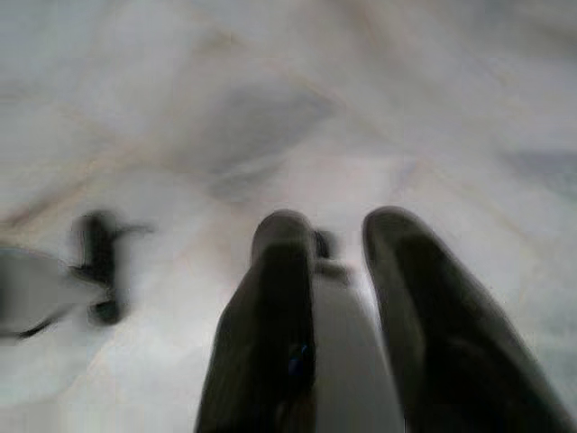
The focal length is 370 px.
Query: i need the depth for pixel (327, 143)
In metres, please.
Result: 0.613 metres
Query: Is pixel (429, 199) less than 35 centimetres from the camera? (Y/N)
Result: N
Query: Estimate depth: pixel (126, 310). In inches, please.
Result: 24.0 inches
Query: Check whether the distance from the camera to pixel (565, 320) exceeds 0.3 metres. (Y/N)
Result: Y
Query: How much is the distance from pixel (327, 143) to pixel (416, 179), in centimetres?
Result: 16.3 centimetres
